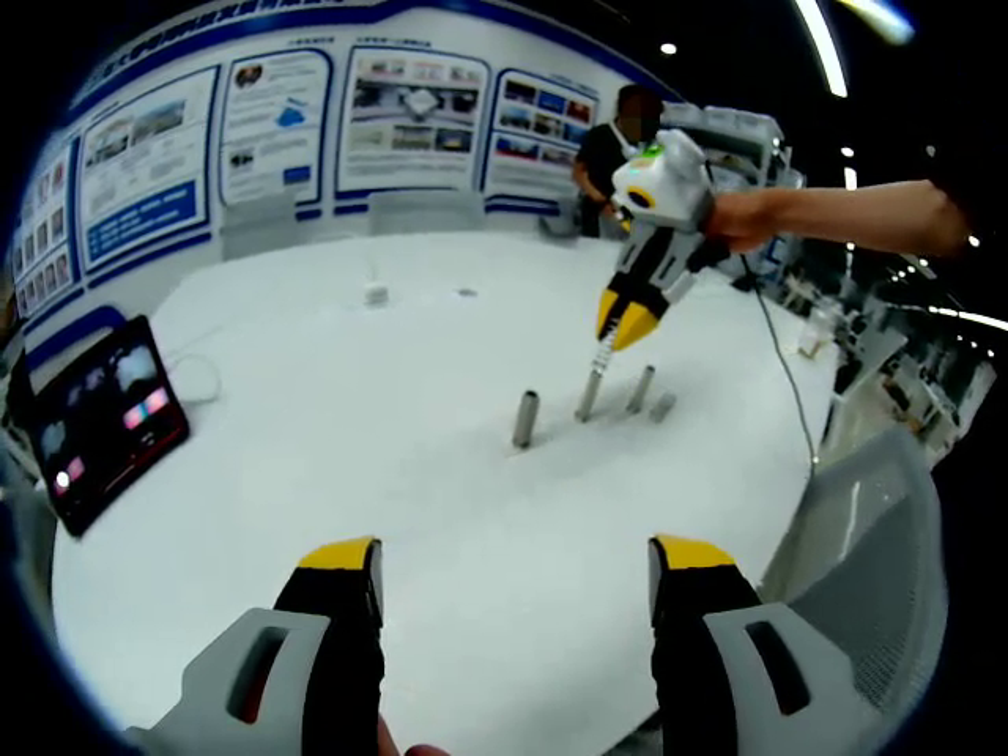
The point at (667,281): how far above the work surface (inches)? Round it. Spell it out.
six inches

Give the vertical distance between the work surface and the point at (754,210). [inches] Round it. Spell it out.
ten inches

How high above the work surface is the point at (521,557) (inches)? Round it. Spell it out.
zero inches

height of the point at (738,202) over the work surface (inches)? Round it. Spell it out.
ten inches

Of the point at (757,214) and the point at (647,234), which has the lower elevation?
the point at (647,234)

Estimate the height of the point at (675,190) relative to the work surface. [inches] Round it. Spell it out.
nine inches

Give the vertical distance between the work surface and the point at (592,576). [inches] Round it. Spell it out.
zero inches

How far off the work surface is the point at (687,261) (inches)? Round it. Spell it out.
seven inches

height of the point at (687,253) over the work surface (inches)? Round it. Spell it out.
seven inches

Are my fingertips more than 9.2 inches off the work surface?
nope

